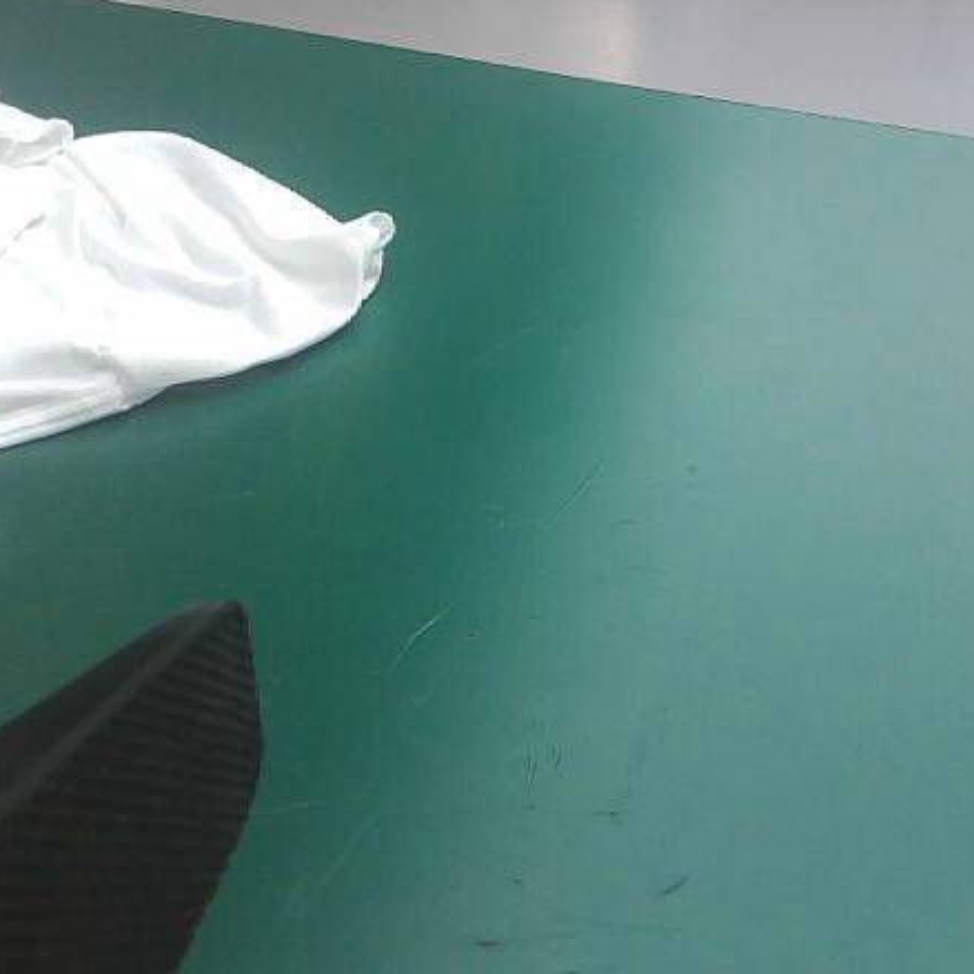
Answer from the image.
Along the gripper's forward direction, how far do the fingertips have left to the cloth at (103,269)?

roughly 34 cm

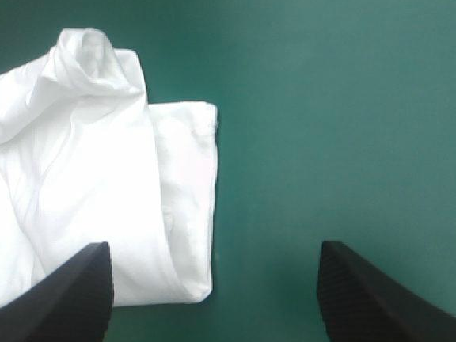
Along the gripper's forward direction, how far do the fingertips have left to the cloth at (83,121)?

roughly 20 cm

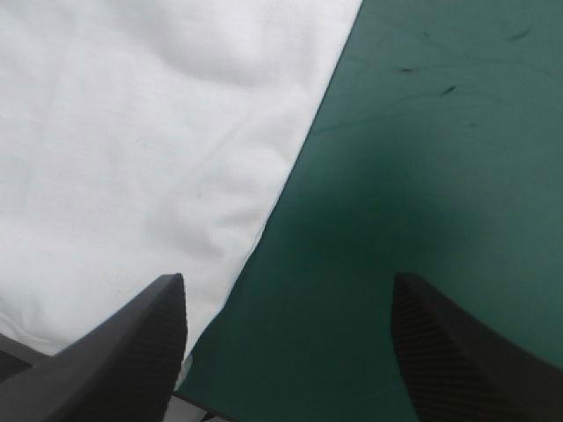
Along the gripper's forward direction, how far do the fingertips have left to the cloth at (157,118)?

roughly 10 cm

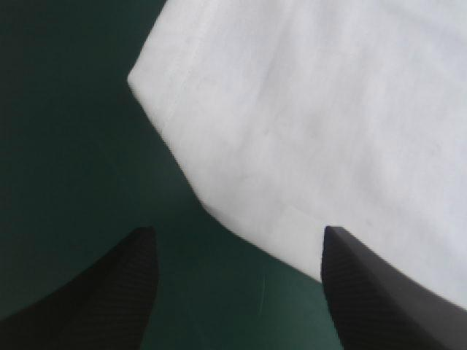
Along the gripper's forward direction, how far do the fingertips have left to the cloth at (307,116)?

roughly 6 cm

